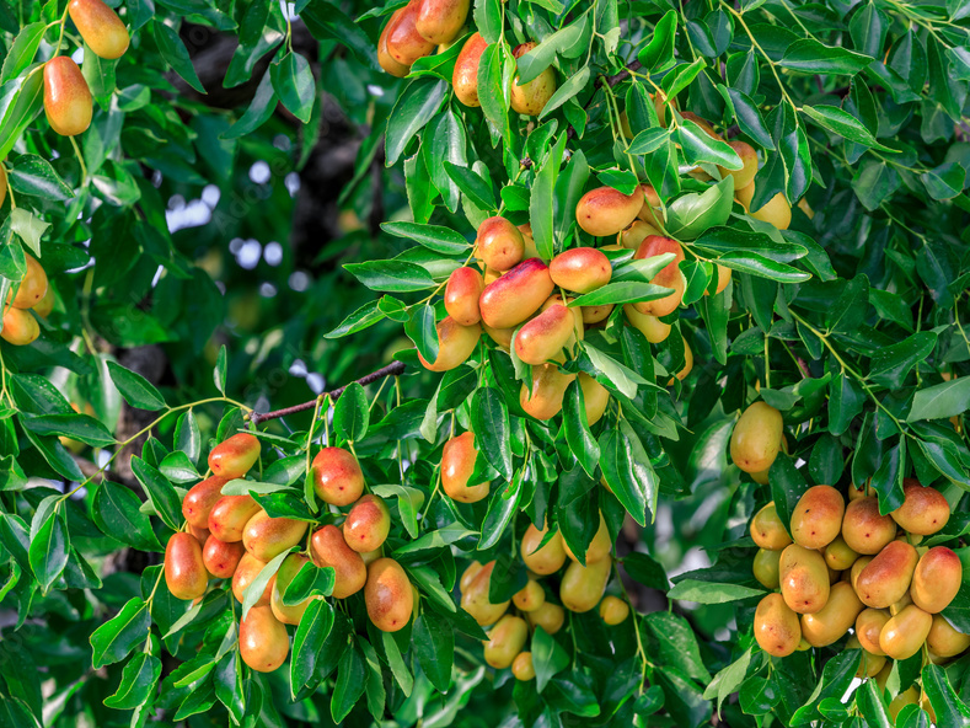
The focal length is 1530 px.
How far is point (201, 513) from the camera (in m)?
0.72
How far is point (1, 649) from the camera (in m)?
0.84
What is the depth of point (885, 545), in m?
0.73
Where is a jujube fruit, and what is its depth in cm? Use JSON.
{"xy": [67, 97], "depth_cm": 73.2}
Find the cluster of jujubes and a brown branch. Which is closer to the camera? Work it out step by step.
Cluster of jujubes: at (267, 536), depth ≈ 68.7 cm
Brown branch: at (331, 394), depth ≈ 76.6 cm
Comparison: 68.7 < 76.6
Closer: cluster of jujubes
